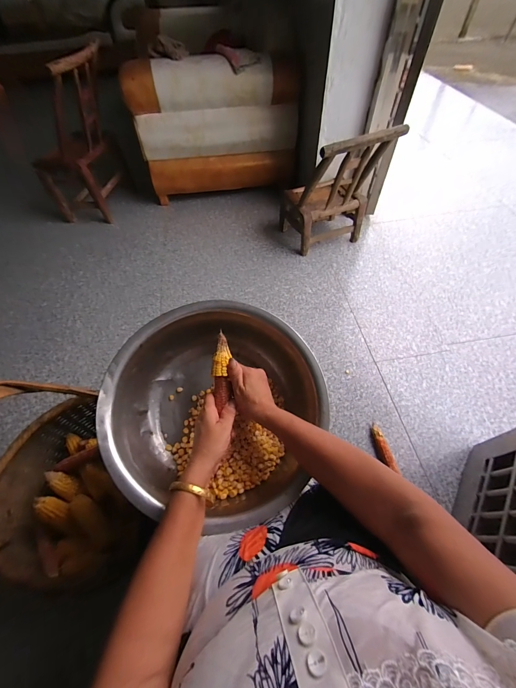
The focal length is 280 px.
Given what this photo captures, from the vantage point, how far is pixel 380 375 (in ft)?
3.191

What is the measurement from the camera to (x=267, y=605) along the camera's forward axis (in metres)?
0.237

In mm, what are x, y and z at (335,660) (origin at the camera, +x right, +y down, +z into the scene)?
(51, 211, 187)

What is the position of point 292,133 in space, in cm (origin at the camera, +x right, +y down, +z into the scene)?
(16.2, -99.5, 133.1)

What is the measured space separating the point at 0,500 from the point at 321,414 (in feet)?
2.243

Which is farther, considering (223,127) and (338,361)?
(223,127)

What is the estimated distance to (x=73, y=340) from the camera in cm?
107.0

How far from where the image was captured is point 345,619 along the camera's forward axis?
205 mm

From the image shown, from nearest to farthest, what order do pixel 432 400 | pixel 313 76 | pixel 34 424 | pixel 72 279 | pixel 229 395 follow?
1. pixel 229 395
2. pixel 34 424
3. pixel 432 400
4. pixel 313 76
5. pixel 72 279

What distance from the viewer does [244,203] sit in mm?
1531

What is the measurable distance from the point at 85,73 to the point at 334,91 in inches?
37.01

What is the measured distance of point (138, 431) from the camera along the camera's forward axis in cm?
46.5

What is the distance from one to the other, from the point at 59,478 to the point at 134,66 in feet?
4.698

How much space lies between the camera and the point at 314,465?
384mm

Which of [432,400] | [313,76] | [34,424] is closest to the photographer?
[34,424]

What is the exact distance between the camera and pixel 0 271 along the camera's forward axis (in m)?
1.252

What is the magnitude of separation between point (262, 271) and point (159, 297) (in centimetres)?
46.2

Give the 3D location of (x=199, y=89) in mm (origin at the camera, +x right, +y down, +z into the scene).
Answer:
(-238, -1037, 1145)

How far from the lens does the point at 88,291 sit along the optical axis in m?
1.198

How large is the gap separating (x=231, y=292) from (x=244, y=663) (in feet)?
3.612

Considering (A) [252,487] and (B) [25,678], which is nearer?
(A) [252,487]

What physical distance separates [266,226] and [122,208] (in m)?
0.784

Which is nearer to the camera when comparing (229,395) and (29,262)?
(229,395)
